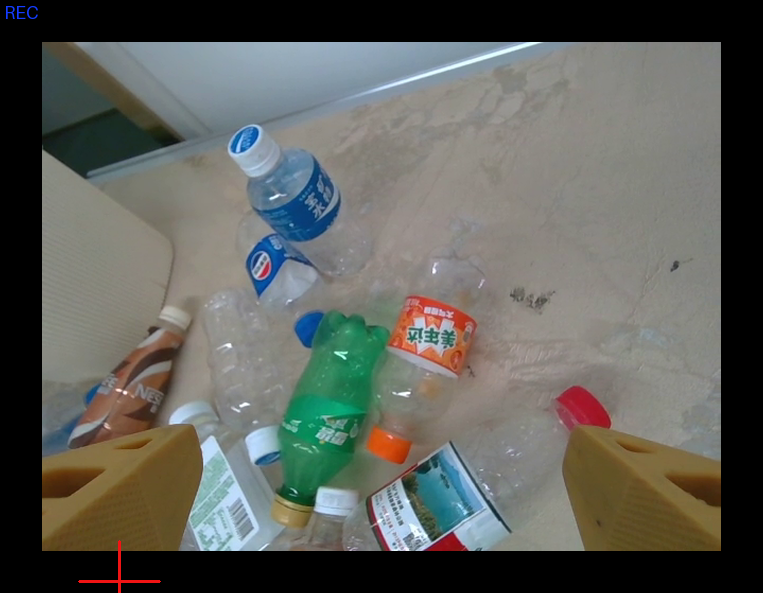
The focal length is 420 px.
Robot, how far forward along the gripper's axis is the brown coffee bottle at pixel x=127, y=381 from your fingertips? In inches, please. Around 10.2 in.
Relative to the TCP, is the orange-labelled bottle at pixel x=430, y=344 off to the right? Yes.
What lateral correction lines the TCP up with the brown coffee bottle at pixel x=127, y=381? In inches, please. Left: 10.1 in.
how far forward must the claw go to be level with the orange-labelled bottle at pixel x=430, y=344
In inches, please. Around 6.7 in.
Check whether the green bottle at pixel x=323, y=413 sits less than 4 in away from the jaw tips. No.
